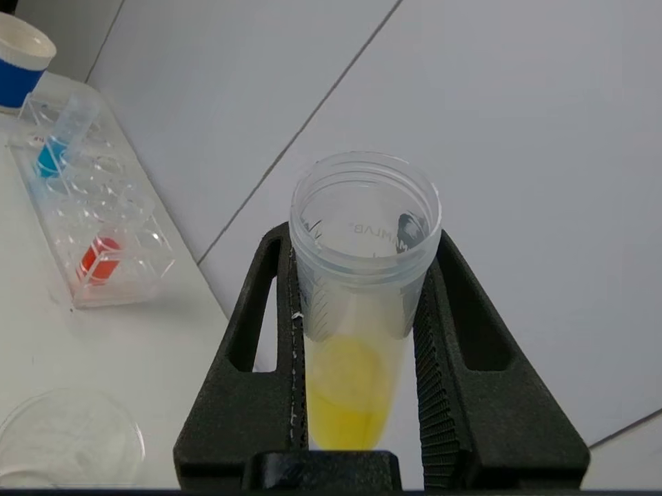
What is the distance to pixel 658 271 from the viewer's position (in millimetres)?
326

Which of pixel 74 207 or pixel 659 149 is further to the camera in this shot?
pixel 74 207

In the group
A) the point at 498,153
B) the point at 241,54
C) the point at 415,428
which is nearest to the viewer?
the point at 498,153

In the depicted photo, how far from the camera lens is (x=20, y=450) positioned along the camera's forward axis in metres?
0.286

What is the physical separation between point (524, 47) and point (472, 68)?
43 millimetres

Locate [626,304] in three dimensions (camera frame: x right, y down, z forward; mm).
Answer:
(218, 42, 336)

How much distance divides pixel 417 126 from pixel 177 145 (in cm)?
35.1

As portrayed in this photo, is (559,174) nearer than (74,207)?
Yes

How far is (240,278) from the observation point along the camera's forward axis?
1.809 feet

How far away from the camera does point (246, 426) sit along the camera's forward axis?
72mm

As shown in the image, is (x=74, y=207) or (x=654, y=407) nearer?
(x=654, y=407)

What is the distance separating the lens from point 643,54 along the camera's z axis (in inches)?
12.95

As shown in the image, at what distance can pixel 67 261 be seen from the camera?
0.445 meters

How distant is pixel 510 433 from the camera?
0.232 ft

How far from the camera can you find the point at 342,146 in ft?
1.544

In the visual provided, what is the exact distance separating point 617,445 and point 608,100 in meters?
0.258

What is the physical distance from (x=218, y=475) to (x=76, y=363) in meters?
0.385

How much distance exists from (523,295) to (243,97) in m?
0.387

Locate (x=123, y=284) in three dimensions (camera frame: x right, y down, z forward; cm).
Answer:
(-20.9, 3.7, 44.2)

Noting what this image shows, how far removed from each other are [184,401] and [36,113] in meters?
0.428

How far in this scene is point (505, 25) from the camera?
14.99 inches

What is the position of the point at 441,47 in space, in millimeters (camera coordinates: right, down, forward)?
(100, -181, 411)

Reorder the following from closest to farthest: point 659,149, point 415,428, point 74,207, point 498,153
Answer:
point 659,149 → point 498,153 → point 415,428 → point 74,207
